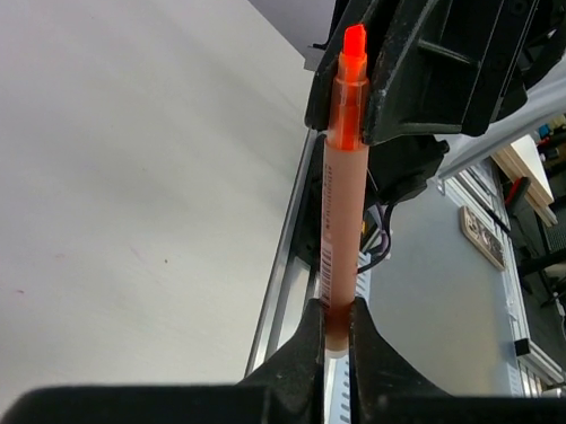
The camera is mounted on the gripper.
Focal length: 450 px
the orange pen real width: 1.1 centimetres
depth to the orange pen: 10.5 centimetres
